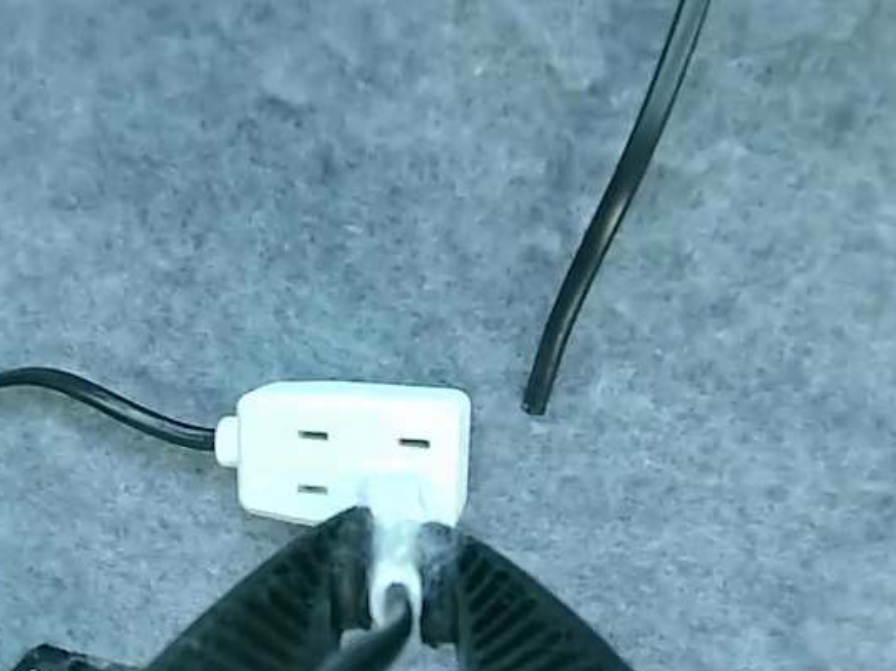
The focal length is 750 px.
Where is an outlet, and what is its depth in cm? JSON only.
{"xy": [350, 444], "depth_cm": 16.0}
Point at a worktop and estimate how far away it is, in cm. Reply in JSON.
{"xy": [767, 201], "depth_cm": 15.1}
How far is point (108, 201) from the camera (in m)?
0.17
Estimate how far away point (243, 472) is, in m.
0.17
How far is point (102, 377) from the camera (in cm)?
18.3
